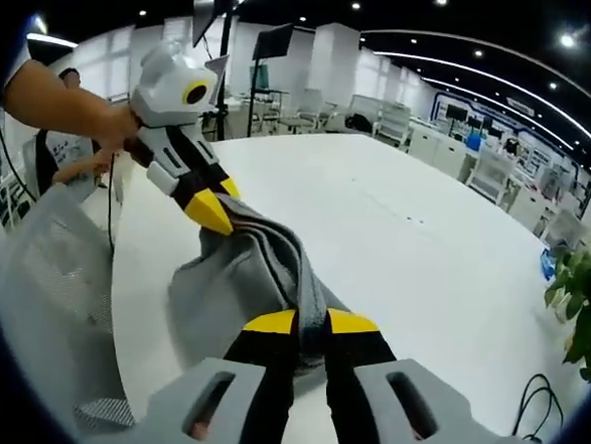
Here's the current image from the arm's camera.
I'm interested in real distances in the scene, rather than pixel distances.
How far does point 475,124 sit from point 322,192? My estimate is 629.9 cm.
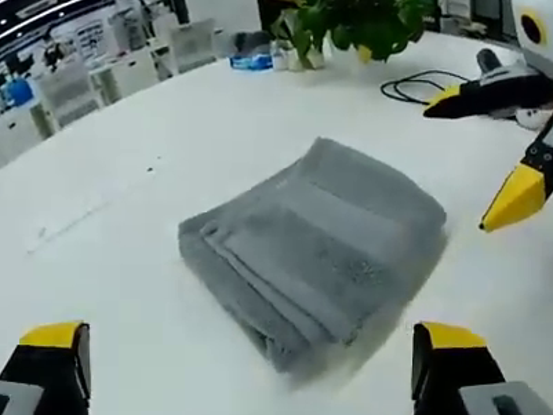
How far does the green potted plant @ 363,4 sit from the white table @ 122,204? My estimate is 59.5 cm.
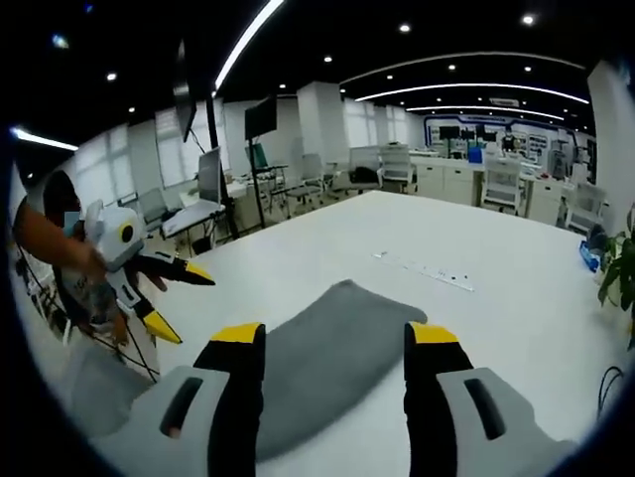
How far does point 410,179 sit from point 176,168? My estimate is 444.3 cm.
